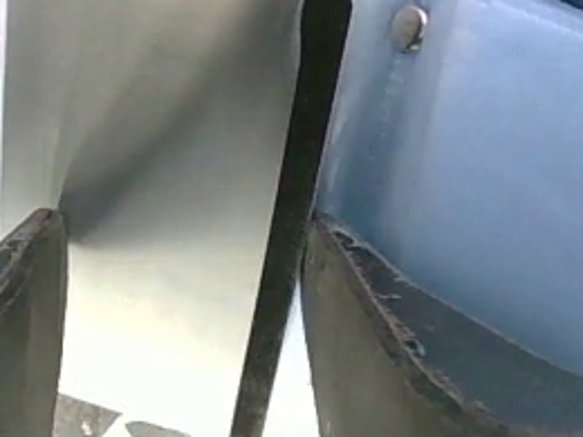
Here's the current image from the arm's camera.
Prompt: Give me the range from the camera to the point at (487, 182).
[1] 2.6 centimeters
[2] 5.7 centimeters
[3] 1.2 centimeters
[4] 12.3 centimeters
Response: 4

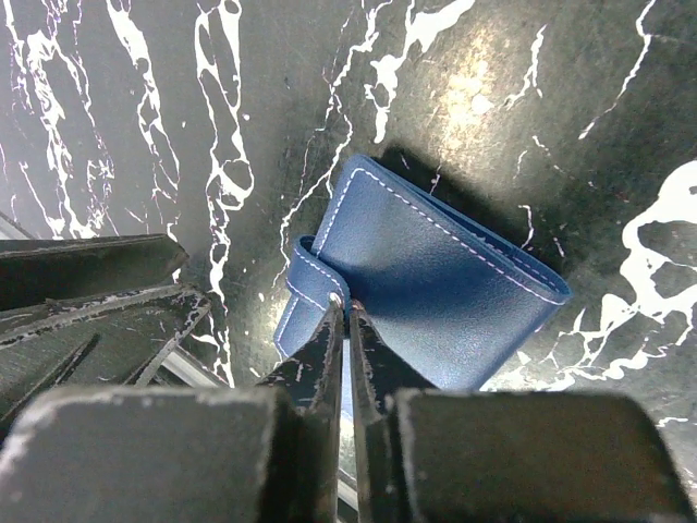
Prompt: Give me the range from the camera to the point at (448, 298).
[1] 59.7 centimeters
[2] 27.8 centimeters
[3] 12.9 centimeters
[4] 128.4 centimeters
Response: 3

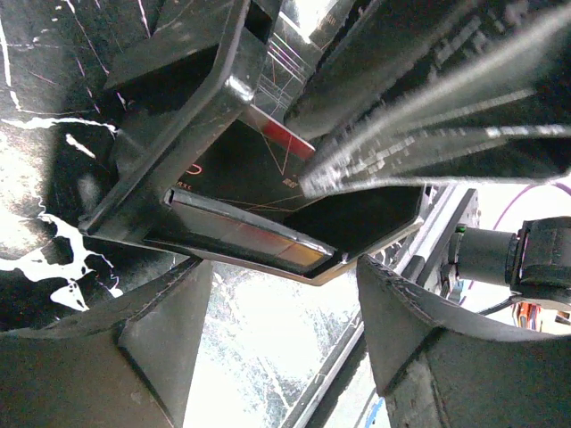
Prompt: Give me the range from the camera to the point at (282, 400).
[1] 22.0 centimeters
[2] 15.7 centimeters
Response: 1

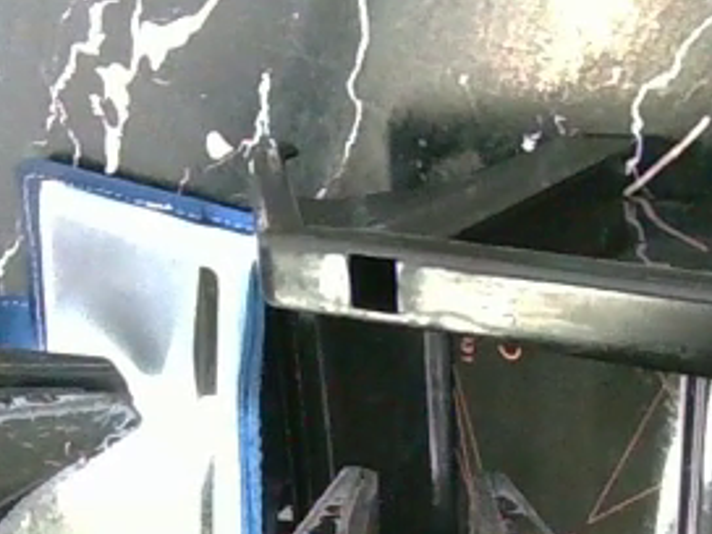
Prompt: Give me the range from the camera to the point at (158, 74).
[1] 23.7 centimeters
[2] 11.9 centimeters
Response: 1

